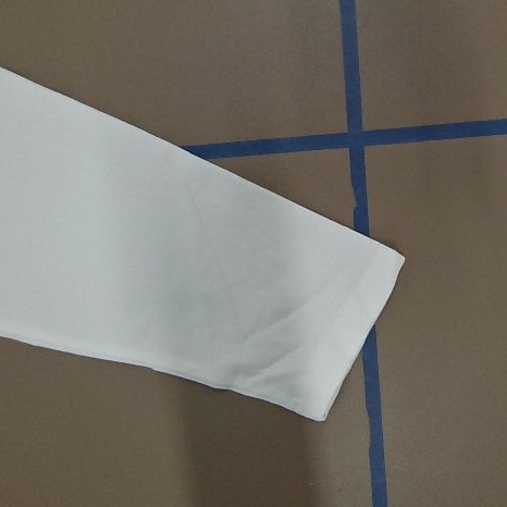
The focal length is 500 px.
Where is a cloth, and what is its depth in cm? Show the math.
Location: (130, 251)
Endpoints: (104, 358), (193, 156)
Apparent span = √((193 − 104)² + (358 − 156)²) = 221 px
Real span ≈ 15.0 cm
Depth = focal length × real span ÷ apparent span = 500 × 15.0 ÷ 221 = 33.9 cm
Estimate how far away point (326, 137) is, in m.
0.331
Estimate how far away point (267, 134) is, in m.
0.333
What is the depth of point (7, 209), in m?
0.343
